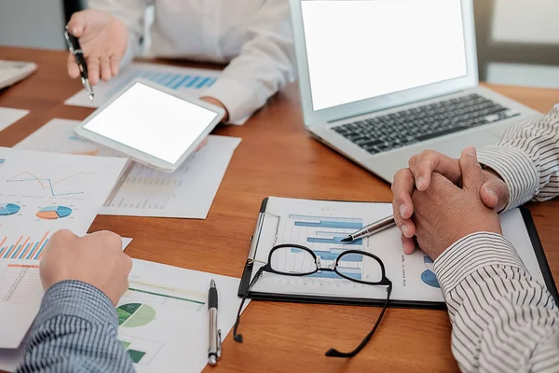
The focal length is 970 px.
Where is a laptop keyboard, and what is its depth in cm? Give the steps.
Position in the image: (424, 123)
Edges: (333, 129), (519, 114)
Size in the image = √((519 - 333)² + (129 - 114)²) = 187 px
Physical size ≈ 24.9 cm
Distance = focal length · physical size / size in the image = 970 · 24.9 / 187 = 129.2 cm
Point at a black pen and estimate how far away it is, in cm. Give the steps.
Position in the image: (213, 326)
Edges: (211, 280), (214, 365)
Size in the image = √((214 - 211)² + (365 - 280)²) = 85 px
Physical size ≈ 8.1 cm
Distance = focal length · physical size / size in the image = 970 · 8.1 / 85 = 92.4 cm
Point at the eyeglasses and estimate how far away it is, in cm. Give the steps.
Position in the image: (313, 268)
Edges: (257, 271), (391, 283)
Size in the image = √((391 - 257)² + (283 - 271)²) = 135 px
Physical size ≈ 14.2 cm
Distance = focal length · physical size / size in the image = 970 · 14.2 / 135 = 102.0 cm
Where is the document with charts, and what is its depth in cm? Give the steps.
Position in the image: (383, 244)
Edges: (257, 244), (539, 267)
Size in the image = √((539 - 257)² + (267 - 244)²) = 283 px
Physical size ≈ 31.0 cm
Distance = focal length · physical size / size in the image = 970 · 31.0 / 283 = 106.3 cm
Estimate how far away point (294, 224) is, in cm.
108.9
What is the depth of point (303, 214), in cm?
111.0
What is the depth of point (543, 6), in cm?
179.3
